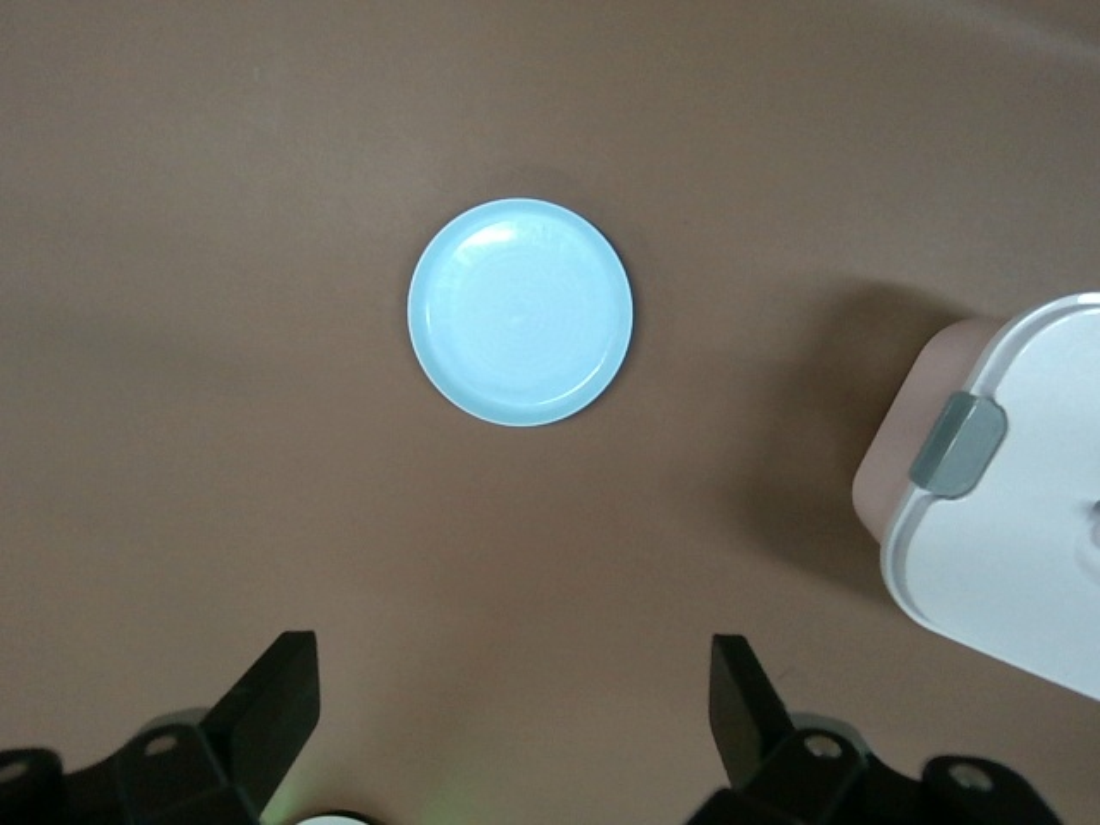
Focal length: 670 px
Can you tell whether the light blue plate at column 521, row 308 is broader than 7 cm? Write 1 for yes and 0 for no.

1

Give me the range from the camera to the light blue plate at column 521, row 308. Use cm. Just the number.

56

